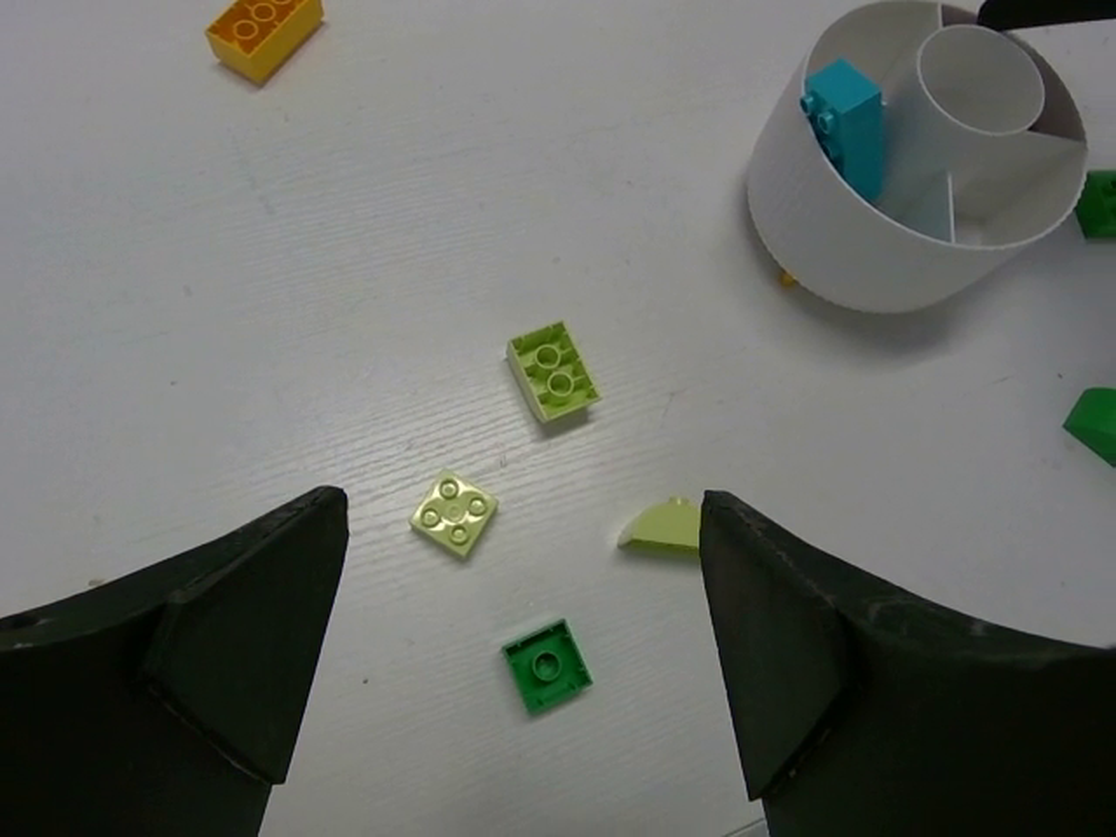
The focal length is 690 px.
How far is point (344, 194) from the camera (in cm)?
39.0
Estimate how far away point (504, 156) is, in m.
0.409
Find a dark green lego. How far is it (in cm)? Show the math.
Location: (548, 666)
Edges: (532, 634), (562, 701)
Size in the image = √((562 − 532)² + (701 − 634)²) = 73 px
Physical size ≈ 3.2 cm
Distance from the camera = focal length × physical size / size in the image = 690 × 3.2 / 73 = 30.2 cm
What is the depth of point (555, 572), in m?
0.342
